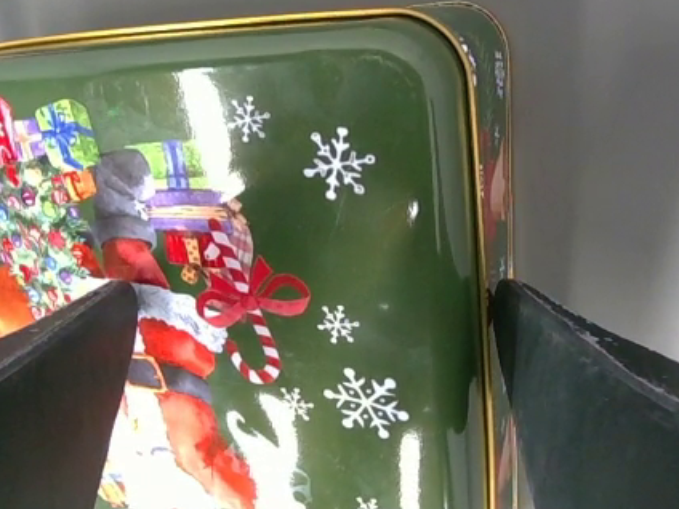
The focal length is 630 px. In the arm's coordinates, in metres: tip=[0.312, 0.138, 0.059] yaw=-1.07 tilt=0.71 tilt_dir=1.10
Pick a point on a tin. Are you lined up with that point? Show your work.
Tin: pixel (300, 221)
Spot straight below the gripper: (314, 293)
Gap right in the image: about 0.005 m (measured in the arm's xy plane; from this camera angle, the point appears left of the landing spot)
Gap up in the image: about 0.024 m
Image right, in the arm's axes = (cos(yaw), sin(yaw)) = (cos(-1.07), sin(-1.07)) = (0.480, -0.877)
Image up, in the arm's axes = (-sin(yaw), cos(yaw)) = (0.877, 0.480)
Move = gap right * image right + gap up * image up = 0.005 * (0.480, -0.877) + 0.024 * (0.877, 0.480) = (0.023, 0.007) m
New position = tip + move = (0.312, 0.138) + (0.023, 0.007) = (0.335, 0.145) m
Distance to move = sqrt(0.023^2 + 0.007^2) = 0.024 m
Lined up (within 0.02 m)? 0.024 >= 0.02, so no
